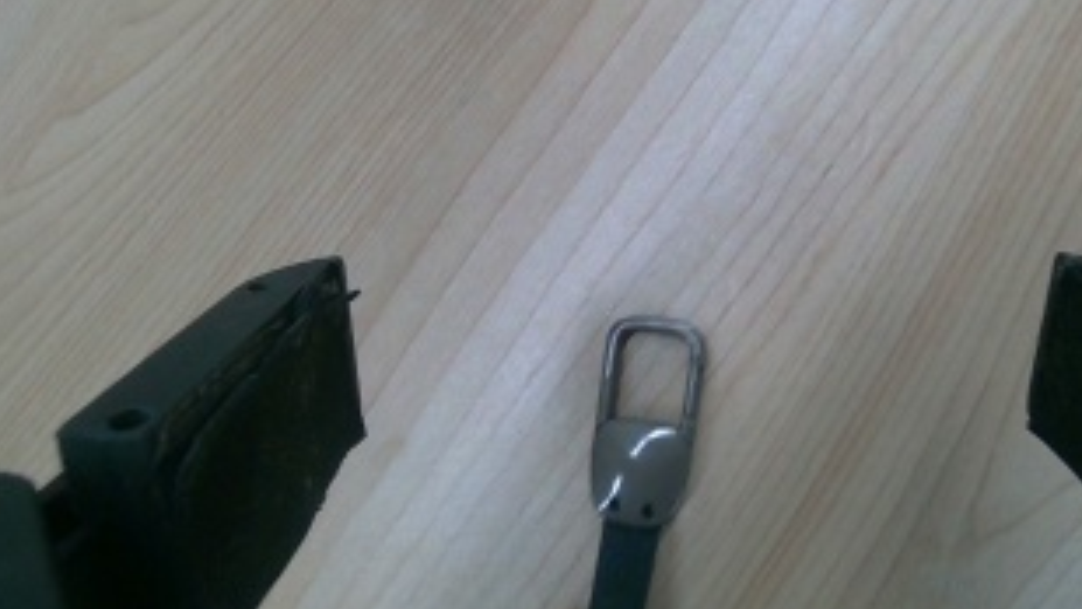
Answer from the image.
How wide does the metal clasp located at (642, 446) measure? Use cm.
Approximately 2.0 cm
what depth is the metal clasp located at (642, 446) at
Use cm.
Approximately 15.4 cm
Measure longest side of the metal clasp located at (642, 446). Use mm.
Approximately 41 mm
